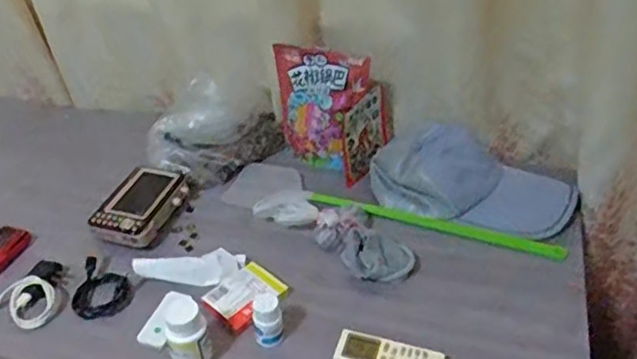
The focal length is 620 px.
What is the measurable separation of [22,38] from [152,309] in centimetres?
62.0

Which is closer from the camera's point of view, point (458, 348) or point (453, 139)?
point (458, 348)

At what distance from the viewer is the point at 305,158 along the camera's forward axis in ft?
3.327

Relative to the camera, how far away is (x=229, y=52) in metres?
0.990

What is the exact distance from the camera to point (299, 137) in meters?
1.007

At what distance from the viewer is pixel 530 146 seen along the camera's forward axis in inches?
40.37

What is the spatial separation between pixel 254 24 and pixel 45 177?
1.349ft

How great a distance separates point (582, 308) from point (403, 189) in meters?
0.288

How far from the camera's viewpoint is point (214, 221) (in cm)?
93.0

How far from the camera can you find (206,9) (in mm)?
955

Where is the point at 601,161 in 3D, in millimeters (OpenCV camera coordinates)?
(431, -27, 961)

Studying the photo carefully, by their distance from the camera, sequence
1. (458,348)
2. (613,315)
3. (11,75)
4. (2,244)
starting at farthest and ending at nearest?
1. (11,75)
2. (613,315)
3. (2,244)
4. (458,348)

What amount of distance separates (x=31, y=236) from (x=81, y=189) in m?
0.108

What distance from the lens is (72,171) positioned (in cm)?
98.0

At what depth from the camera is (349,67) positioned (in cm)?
91.5

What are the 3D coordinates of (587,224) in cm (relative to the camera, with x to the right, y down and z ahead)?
(39.9, 6.7, 93.7)

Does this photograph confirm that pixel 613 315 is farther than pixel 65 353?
Yes

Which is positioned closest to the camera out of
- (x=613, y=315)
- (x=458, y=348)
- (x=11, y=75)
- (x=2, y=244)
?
(x=458, y=348)

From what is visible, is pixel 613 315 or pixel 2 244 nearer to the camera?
pixel 2 244

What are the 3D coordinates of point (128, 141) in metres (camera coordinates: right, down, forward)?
(-0.311, -0.062, 1.008)

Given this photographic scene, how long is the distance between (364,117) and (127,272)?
42.4 centimetres

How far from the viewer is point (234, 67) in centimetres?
100.5

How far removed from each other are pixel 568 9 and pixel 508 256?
12.89 inches
